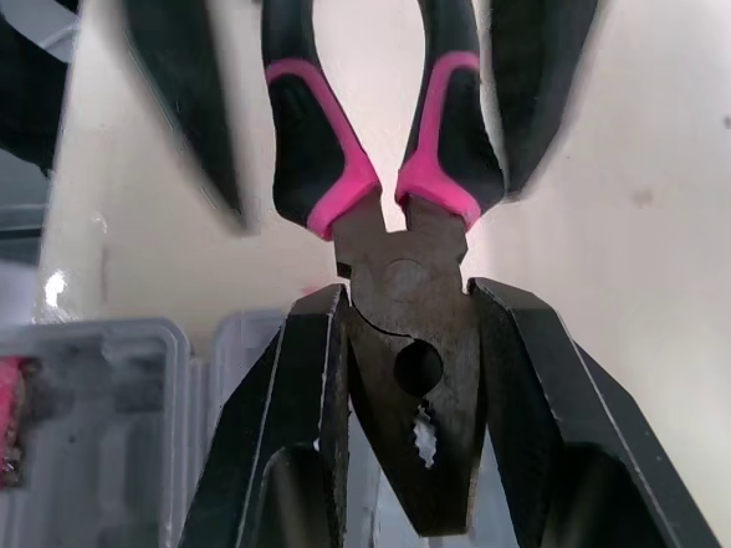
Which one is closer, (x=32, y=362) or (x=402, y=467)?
(x=402, y=467)

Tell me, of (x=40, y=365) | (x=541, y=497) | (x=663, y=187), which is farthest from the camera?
(x=663, y=187)

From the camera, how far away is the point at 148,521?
0.568 ft

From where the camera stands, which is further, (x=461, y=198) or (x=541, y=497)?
(x=461, y=198)

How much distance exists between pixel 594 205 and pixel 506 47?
0.15m

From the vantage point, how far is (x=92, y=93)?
0.778 feet

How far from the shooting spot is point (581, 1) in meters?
0.08

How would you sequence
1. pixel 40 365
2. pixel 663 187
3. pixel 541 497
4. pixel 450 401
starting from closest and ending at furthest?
1. pixel 541 497
2. pixel 450 401
3. pixel 40 365
4. pixel 663 187

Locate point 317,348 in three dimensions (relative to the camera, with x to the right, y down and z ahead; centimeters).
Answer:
(-0.7, 1.1, 7.1)

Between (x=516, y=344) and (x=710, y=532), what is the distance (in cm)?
2.9

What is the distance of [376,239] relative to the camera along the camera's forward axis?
0.10 metres

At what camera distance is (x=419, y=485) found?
0.08 m

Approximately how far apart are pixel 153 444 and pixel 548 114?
0.563 ft

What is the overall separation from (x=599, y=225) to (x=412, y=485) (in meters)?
0.18

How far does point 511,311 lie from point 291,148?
55 millimetres

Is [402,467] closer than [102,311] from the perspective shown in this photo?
Yes

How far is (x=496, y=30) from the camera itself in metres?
0.09

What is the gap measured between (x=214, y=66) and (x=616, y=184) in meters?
0.20

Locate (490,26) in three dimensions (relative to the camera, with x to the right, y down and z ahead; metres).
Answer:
(0.025, -0.049, 0.095)

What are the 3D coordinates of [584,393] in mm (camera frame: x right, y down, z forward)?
(28, 15, 62)

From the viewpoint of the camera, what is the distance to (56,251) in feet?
0.70

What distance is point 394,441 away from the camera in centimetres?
8.1

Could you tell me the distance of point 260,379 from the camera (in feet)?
0.22
